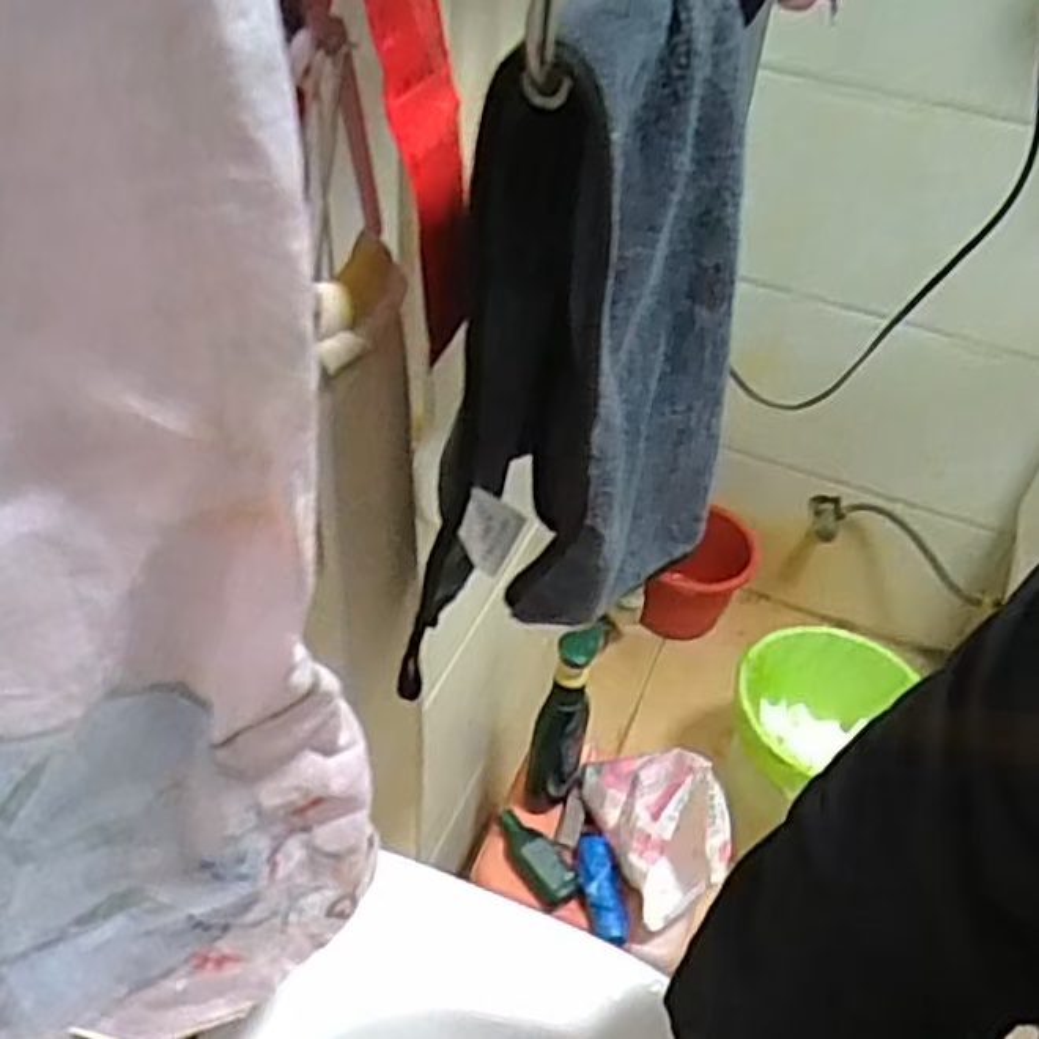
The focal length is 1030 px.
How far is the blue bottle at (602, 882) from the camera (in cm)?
110.3
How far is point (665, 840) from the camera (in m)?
1.05
